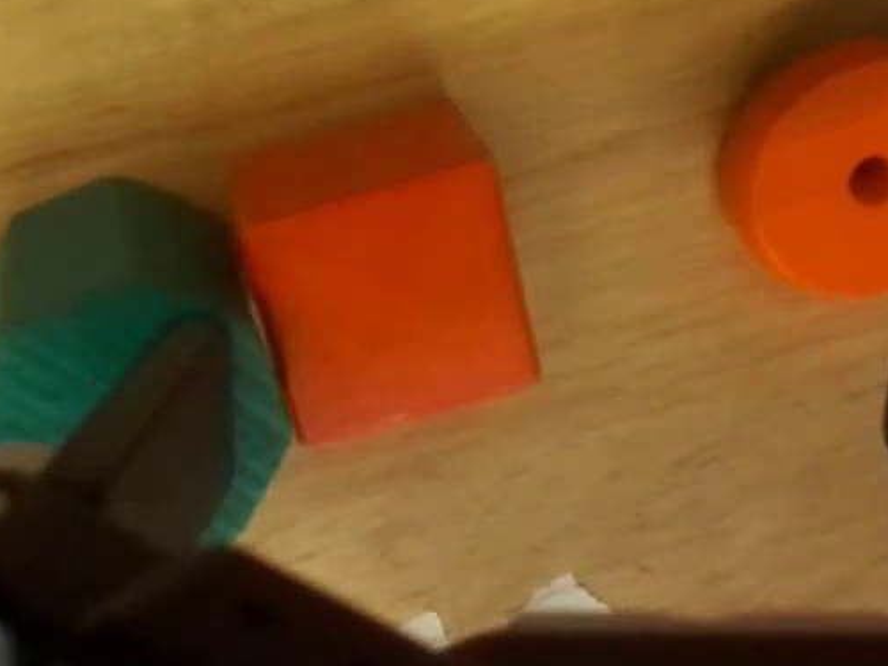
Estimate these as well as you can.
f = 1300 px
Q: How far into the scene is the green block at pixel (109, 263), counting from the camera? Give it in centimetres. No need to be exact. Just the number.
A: 15
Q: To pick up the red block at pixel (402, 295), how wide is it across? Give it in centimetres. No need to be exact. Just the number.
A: 3
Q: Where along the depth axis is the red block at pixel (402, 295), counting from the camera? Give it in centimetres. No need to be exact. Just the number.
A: 16
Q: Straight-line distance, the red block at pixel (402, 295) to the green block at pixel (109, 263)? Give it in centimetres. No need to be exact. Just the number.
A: 4
